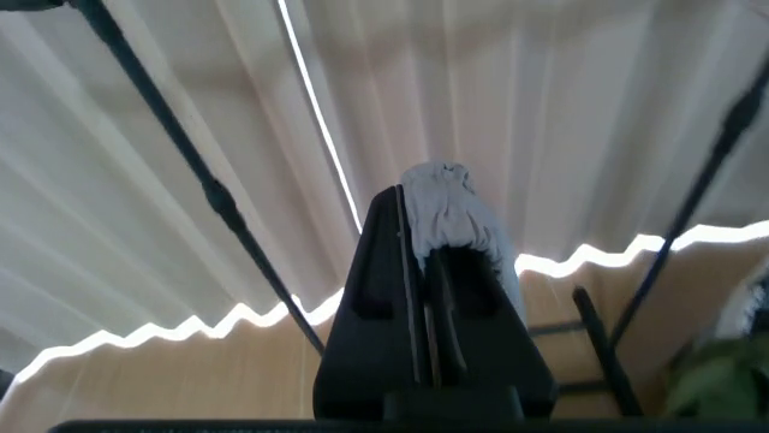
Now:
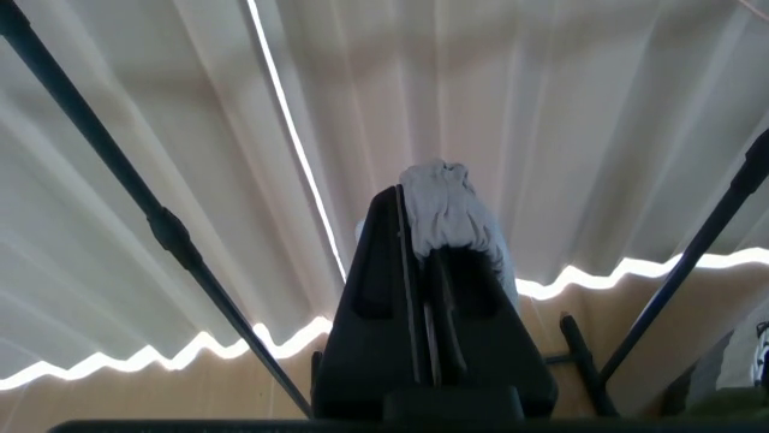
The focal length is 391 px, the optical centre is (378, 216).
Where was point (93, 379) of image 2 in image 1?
[145, 348]
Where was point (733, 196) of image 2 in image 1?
[713, 160]
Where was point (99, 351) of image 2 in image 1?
[150, 321]
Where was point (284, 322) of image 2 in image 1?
[312, 293]
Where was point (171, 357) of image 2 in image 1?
[213, 326]
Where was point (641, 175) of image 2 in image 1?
[645, 150]
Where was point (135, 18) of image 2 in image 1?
[187, 22]
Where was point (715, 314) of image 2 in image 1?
[727, 287]
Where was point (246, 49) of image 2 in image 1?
[279, 45]
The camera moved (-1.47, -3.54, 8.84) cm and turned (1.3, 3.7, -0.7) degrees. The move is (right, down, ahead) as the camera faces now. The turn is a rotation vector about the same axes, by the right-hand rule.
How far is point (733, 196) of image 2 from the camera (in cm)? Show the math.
Match in image 1: (713, 160)
Lens distortion: too large to triangulate
Depth ≈ 52.5 cm
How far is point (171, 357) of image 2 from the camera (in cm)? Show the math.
Match in image 1: (213, 326)
Lens distortion: small
With the camera's turn undone = (213, 326) rotated by (-1.3, -3.7, 0.7) degrees = (180, 337)
Shift in y = 337 − 357 = -20 px
Pixels from centre = 337 − 216 = 121 px
Depth = (focal length × move down − pixels from centre × move ahead) / shift = (391 × (-3.54) − 121 × 8.84) / (-20) = (-1384.14 − 1069.64) / (-20) = -2453.78 / (-20) = 122.7 cm
